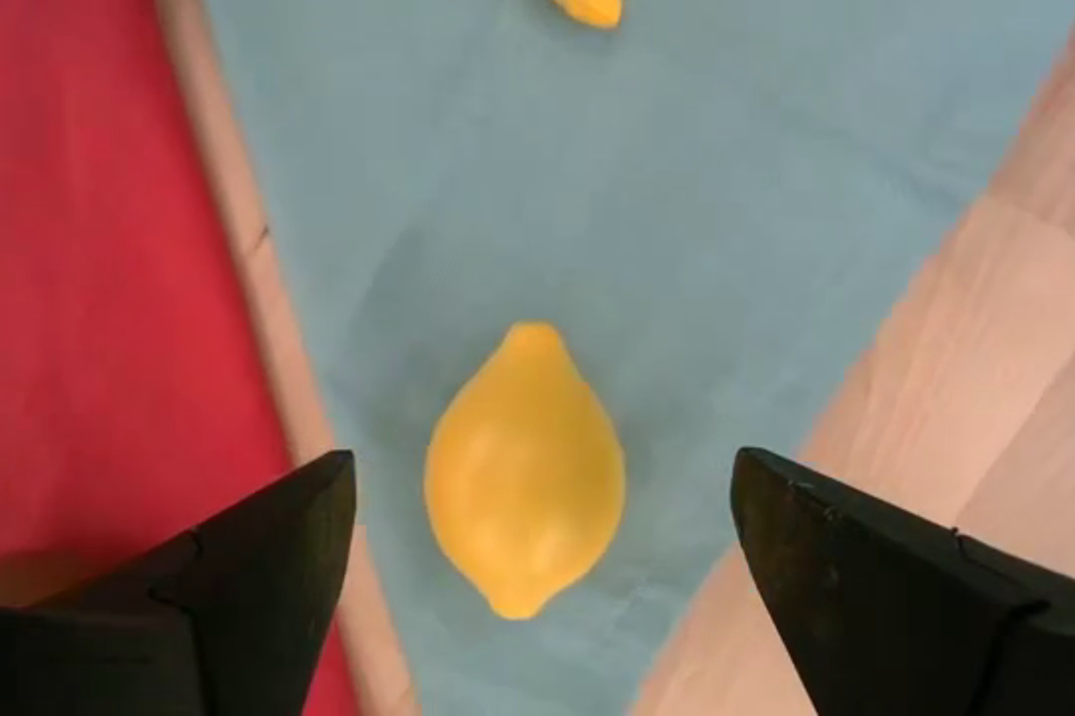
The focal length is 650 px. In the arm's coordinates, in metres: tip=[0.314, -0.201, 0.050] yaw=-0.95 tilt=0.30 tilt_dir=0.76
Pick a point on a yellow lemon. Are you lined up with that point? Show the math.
Yellow lemon: pixel (522, 472)
Going straight down, the gripper lands at: (523, 456)
Offset right in the picture ≈ 0.000 m
Offset up in the picture ≈ -0.002 m
Picture right, in the arm's axes = (cos(yaw), sin(yaw)) = (cos(-0.95), sin(-0.95)) = (0.582, -0.813)
Picture up, in the arm's axes = (-sin(yaw), cos(yaw)) = (0.813, 0.582)
Move = offset right · picture right + offset up · picture up = 0.000 · (0.582, -0.813) + (-0.002) · (0.813, 0.582) = (-0.002, -0.001) m
Goal = tip + move = (0.314, -0.201) + (-0.002, -0.001) = (0.312, -0.202) m
Length of the move = √((-0.002)² + (-0.001)²) = 0.002 m
Lined up (within 0.02 m)? 0.002 < 0.02, so yes
